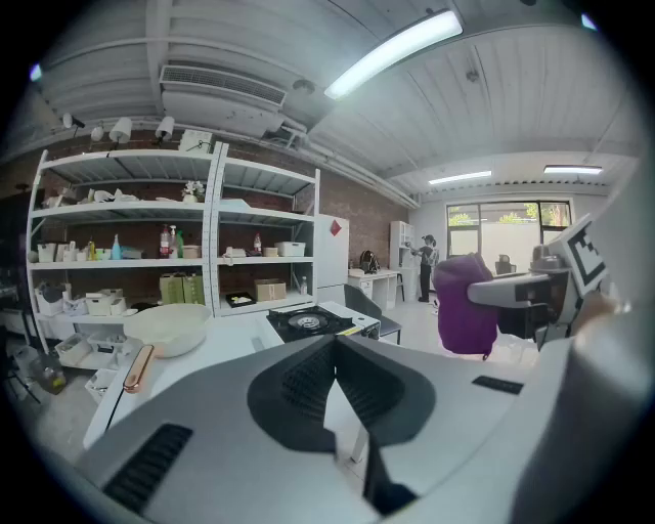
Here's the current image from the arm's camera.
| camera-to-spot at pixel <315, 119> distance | 5.4 ft. |
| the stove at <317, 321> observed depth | 1.6 ft. |
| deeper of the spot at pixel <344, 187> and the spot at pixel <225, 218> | The spot at pixel <344, 187>. |
